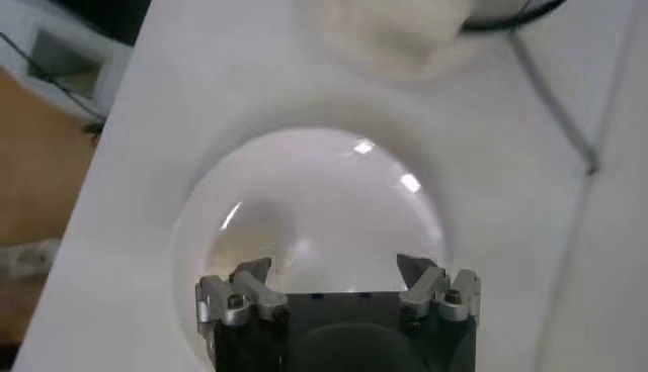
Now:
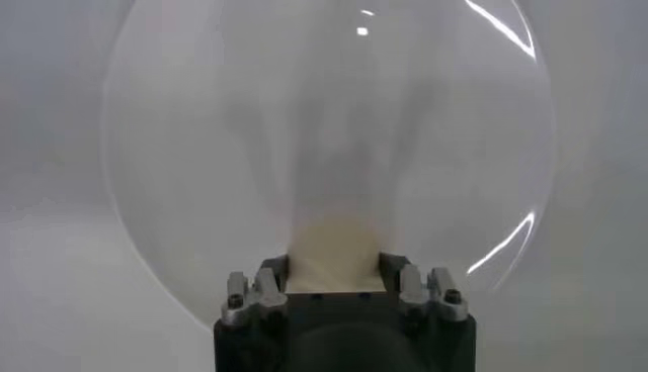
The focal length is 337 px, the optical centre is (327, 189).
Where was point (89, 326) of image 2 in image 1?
[132, 338]
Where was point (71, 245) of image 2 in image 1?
[141, 279]
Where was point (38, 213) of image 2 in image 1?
[128, 252]
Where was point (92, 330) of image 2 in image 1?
[133, 342]
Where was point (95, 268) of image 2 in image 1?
[150, 300]
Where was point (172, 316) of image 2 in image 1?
[189, 350]
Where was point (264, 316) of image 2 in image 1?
on the gripper
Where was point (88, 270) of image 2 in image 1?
[145, 300]
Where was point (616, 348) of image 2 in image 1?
out of view
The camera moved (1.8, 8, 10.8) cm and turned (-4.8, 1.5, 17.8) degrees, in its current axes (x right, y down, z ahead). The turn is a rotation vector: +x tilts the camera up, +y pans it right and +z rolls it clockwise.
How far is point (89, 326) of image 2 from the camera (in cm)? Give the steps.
Same point in image 1: (132, 338)
Lens distortion: small
Without the rotation = (132, 338) rotated by (4.8, -1.5, -17.8) degrees = (178, 359)
Disparity in x = 178 - 89 = 89 px
Pixels from centre = 178 - 327 = -149 px
Depth = (focal length · move right - pixels from centre · move ahead) / disparity = (337 · 1.8 - (-149) · 10.8) / 89 = (606.6 - (-1609.2)) / 89 = 2215.8 / 89 = 24.9 cm
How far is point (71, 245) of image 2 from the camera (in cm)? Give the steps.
Same point in image 1: (141, 279)
Lens distortion: small
Without the rotation = (141, 279) rotated by (4.8, -1.5, -17.8) degrees = (166, 304)
Disparity in x = 166 - 71 = 95 px
Pixels from centre = 166 - 327 = -161 px
Depth = (focal length · move right - pixels from centre · move ahead) / disparity = (337 · 1.8 - (-161) · 10.8) / 95 = (606.6 - (-1738.8)) / 95 = 2345.4 / 95 = 24.7 cm
